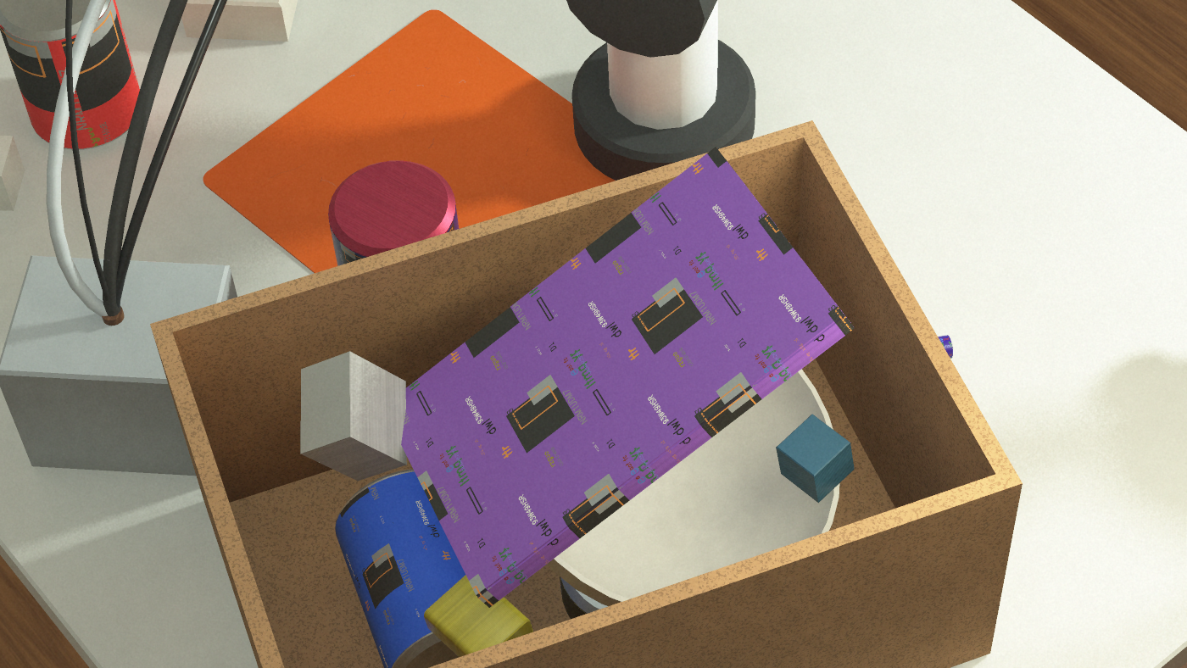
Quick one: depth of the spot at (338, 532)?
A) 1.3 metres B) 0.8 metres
A)
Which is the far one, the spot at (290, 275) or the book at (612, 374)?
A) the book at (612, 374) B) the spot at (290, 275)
B)
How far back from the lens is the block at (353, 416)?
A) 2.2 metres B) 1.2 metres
B)
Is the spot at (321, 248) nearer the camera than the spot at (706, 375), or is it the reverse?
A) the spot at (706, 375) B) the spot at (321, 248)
A)
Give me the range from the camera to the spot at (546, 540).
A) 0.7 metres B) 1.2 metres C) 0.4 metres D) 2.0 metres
B)
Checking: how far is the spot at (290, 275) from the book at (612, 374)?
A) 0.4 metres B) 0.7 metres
A)
